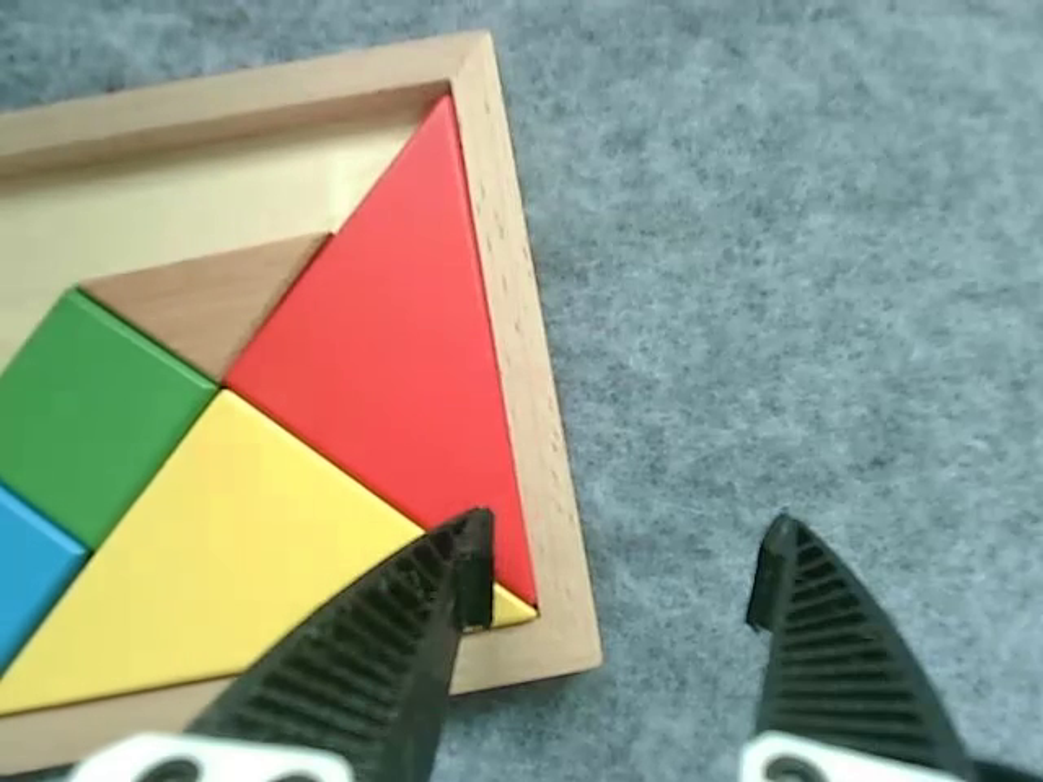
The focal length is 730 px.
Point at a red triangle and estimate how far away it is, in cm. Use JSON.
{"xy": [370, 362], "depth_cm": 13.4}
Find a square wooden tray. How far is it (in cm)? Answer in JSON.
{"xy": [118, 183], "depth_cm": 14.7}
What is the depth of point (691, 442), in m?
0.141
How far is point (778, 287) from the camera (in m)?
0.146
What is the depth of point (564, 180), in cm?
15.0
